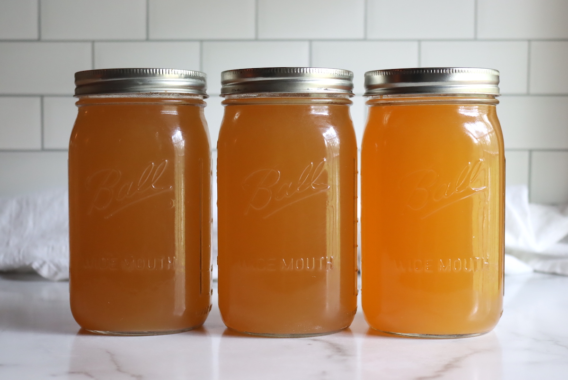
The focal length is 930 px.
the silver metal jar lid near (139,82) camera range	24.1 in.
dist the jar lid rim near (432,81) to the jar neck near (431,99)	0.6 in.
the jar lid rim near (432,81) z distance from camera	23.7 in.
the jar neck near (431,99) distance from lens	24.0 in.
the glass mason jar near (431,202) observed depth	23.8 in.
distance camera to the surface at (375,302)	24.7 in.
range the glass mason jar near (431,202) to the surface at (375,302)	3.1 in.
